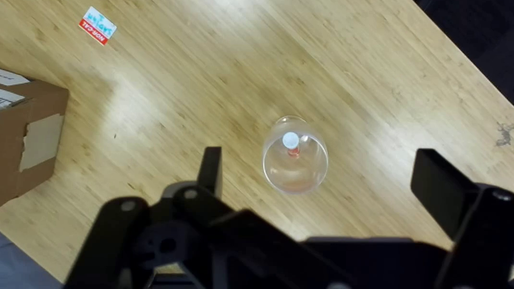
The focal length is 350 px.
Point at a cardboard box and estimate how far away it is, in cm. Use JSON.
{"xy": [5, 107], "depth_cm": 43.4}
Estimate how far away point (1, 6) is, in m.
0.550
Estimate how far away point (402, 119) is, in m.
0.540
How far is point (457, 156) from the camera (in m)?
0.545
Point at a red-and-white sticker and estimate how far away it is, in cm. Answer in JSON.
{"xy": [98, 26], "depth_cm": 54.6}
